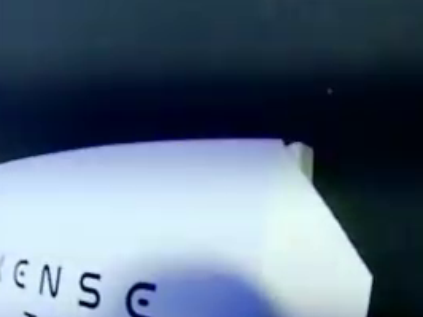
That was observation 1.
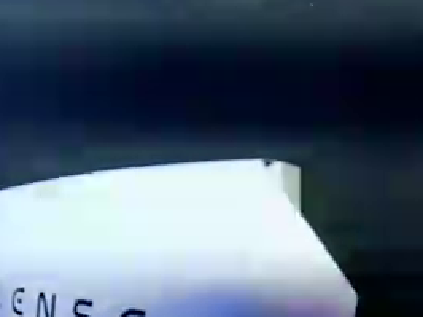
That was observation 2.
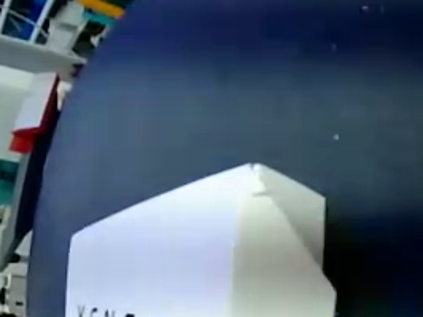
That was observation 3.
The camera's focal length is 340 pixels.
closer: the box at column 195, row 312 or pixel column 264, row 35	The box at column 195, row 312
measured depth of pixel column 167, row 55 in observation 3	0.334 m
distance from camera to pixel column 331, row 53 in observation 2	0.145 m
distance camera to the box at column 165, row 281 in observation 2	0.124 m
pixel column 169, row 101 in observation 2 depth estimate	0.181 m
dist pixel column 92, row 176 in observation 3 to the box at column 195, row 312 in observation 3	0.329 m
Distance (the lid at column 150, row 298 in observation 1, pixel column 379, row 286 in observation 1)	0.105 m
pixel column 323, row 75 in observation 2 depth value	0.146 m
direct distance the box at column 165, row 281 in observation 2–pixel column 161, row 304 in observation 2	0.010 m
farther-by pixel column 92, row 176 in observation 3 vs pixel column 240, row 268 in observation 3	0.301 m
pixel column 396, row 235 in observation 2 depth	0.127 m
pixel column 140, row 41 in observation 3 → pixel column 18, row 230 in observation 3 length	1.068 m
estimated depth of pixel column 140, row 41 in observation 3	0.440 m
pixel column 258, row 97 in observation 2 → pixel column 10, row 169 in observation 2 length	0.215 m
